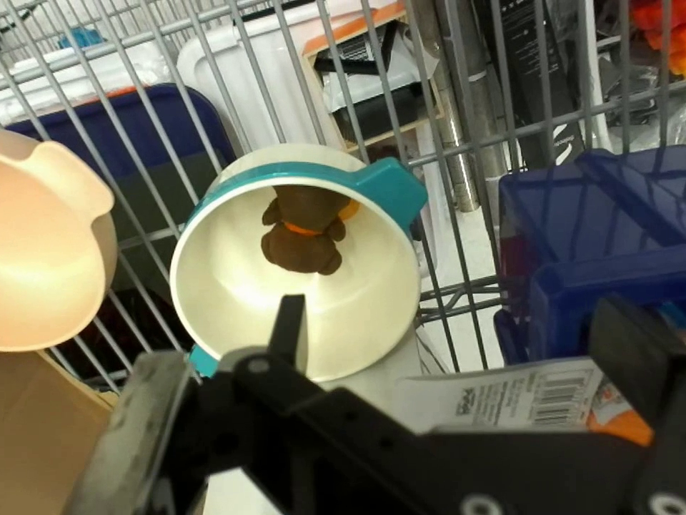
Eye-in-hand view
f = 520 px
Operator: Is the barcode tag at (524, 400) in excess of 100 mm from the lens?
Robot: yes
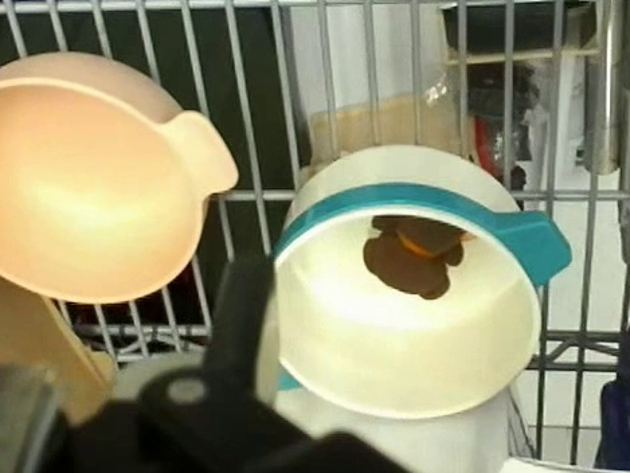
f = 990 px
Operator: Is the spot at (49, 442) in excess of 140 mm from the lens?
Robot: no
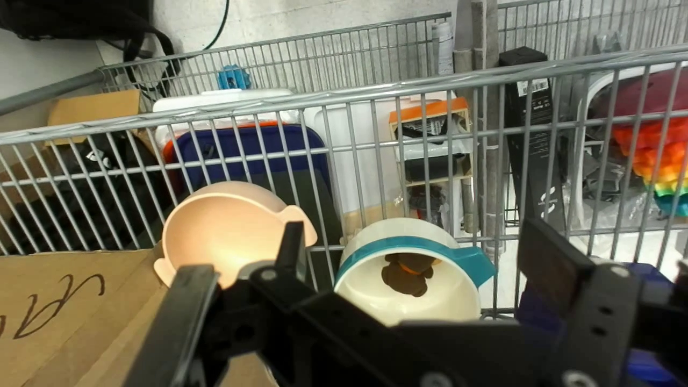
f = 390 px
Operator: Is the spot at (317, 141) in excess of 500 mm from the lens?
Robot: yes
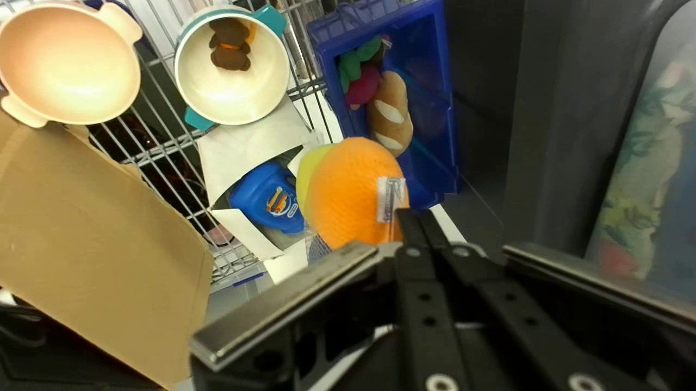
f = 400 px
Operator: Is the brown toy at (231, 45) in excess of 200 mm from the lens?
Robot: yes
